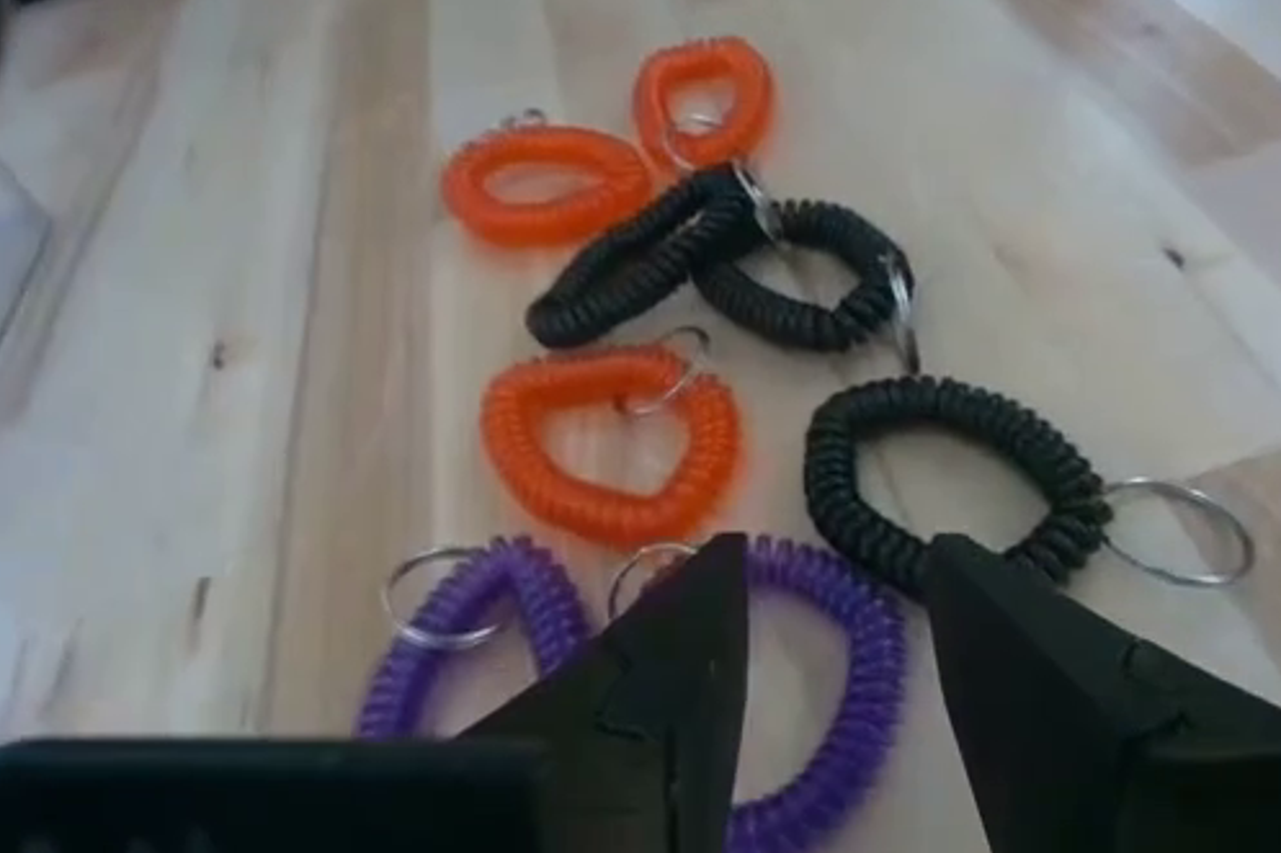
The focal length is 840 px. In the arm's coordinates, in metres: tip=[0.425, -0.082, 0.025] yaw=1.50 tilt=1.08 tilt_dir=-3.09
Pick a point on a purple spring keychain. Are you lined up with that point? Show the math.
Purple spring keychain: at (782, 823)
Going straight down, the gripper lands at: (878, 679)
Gap right in the picture: about -0.017 m
Gap up in the picture: about -0.020 m
Picture right, in the arm's axes = (cos(yaw), sin(yaw)) = (cos(1.50), sin(1.50)) = (0.071, 0.997)
Picture up, in the arm's axes = (-sin(yaw), cos(yaw)) = (-0.997, 0.071)
Move = gap right * picture right + gap up * picture up = -0.017 * (0.071, 0.997) + (-0.020) * (-0.997, 0.071) = (0.019, -0.018) m
Target = tip + move = (0.425, -0.082) + (0.019, -0.018) = (0.444, -0.100) m
Length of the move = sqrt(0.019^2 + (-0.018)^2) = 0.026 m
Lined up (within 0.02 m)? 0.026 >= 0.02, so no
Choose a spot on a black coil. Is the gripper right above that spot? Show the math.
Black coil: at (893, 405)
Going straight down, the gripper lands at: (878, 679)
Gap right in the picture: about 0.008 m
Gap up in the picture: about 0.053 m
Picture right, in the arm's axes = (cos(yaw), sin(yaw)) = (cos(1.50), sin(1.50)) = (0.071, 0.997)
Picture up, in the arm's axes = (-sin(yaw), cos(yaw)) = (-0.997, 0.071)
Move = gap right * picture right + gap up * picture up = 0.008 * (0.071, 0.997) + 0.053 * (-0.997, 0.071) = (-0.052, 0.012) m
Target = tip + move = (0.425, -0.082) + (-0.052, 0.012) = (0.373, -0.070) m
Length of the move = sqrt((-0.052)^2 + 0.012^2) = 0.053 m
Lined up (within 0.02 m)? 0.053 >= 0.02, so no
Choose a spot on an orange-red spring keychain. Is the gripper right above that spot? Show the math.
Orange-red spring keychain: at (635, 372)
Going straight down, the gripper lands at: (878, 679)
Gap right in the picture: about -0.046 m
Gap up in the picture: about 0.072 m
Picture right, in the arm's axes = (cos(yaw), sin(yaw)) = (cos(1.50), sin(1.50)) = (0.071, 0.997)
Picture up, in the arm's axes = (-sin(yaw), cos(yaw)) = (-0.997, 0.071)
Move = gap right * picture right + gap up * picture up = -0.046 * (0.071, 0.997) + 0.072 * (-0.997, 0.071) = (-0.075, -0.041) m
Target = tip + move = (0.425, -0.082) + (-0.075, -0.041) = (0.350, -0.123) m
Length of the move = sqrt((-0.075)^2 + (-0.041)^2) = 0.085 m
Lined up (within 0.02 m)? 0.085 >= 0.02, so no
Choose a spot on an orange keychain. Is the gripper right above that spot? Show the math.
Orange keychain: at (570, 217)
Going straight down, the gripper lands at: (878, 679)
Gap right in the picture: about -0.068 m
Gap up in the picture: about 0.130 m
Picture right, in the arm's axes = (cos(yaw), sin(yaw)) = (cos(1.50), sin(1.50)) = (0.071, 0.997)
Picture up, in the arm's axes = (-sin(yaw), cos(yaw)) = (-0.997, 0.071)
Move = gap right * picture right + gap up * picture up = -0.068 * (0.071, 0.997) + 0.130 * (-0.997, 0.071) = (-0.134, -0.059) m
Target = tip + move = (0.425, -0.082) + (-0.134, -0.059) = (0.291, -0.141) m
Length of the move = sqrt((-0.134)^2 + (-0.059)^2) = 0.146 m
Lined up (within 0.02 m)? 0.146 >= 0.02, so no
